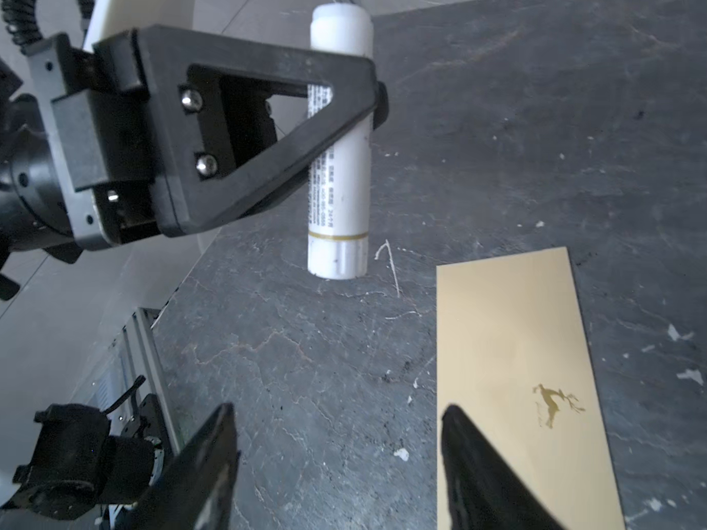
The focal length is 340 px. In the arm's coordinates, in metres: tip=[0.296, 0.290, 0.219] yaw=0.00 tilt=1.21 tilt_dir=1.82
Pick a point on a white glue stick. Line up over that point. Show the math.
White glue stick: at (342, 28)
Going straight down, the gripper lands at: (507, 472)
Offset right in the image ≈ 0.030 m, after correcting for the viewing angle (in raw pixels, the point is left of the landing spot)
Offset up in the image ≈ 0.105 m
Image right, in the arm's axes = (cos(yaw), sin(yaw)) = (cos(0.00), sin(0.00)) = (1.000, 0.000)
Image up, in the arm's axes = (-sin(yaw), cos(yaw)) = (0.000, 1.000)
Move = offset right · image right + offset up · image up = 0.030 · (1.000, 0.000) + 0.105 · (0.000, 1.000) = (0.030, 0.105) m
New position = tip + move = (0.296, 0.290) + (0.030, 0.105) = (0.326, 0.395) m
Length of the move = √(0.030² + 0.105²) = 0.109 m
Already lined up (within 0.02 m)? 0.109 ≥ 0.02, so no
